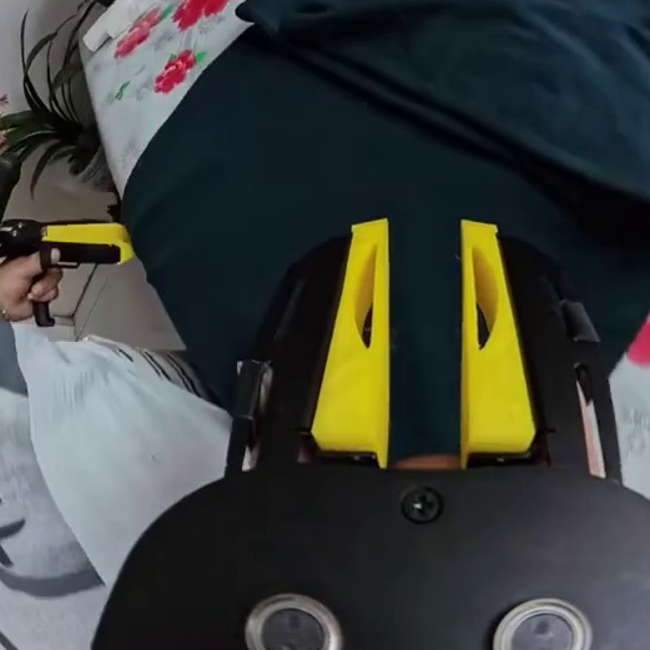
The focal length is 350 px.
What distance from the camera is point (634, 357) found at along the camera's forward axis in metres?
0.169

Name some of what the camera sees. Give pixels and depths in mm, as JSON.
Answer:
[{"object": "dark green long sleeve", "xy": [455, 109], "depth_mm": 217}]

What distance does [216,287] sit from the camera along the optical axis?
0.306m

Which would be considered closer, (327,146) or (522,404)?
(522,404)

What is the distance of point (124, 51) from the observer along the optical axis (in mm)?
483

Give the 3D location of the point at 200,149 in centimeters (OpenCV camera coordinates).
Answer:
(-14.1, -17.5, 33.4)

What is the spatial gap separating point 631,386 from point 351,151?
10.71 inches

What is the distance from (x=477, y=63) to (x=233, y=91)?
0.259 m

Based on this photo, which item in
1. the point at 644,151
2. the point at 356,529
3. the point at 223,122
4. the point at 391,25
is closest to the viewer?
the point at 356,529

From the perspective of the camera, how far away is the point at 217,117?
32.9 cm

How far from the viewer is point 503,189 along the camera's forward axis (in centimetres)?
20.6

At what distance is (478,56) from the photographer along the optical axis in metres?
0.208

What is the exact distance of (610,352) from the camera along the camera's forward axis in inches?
6.92

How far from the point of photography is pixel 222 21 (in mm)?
364

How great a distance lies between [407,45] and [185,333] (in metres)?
0.334

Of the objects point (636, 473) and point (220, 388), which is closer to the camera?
point (636, 473)

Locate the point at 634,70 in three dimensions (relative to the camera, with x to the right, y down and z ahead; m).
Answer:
(0.238, -0.189, 0.147)

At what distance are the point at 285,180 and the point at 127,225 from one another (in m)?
0.228
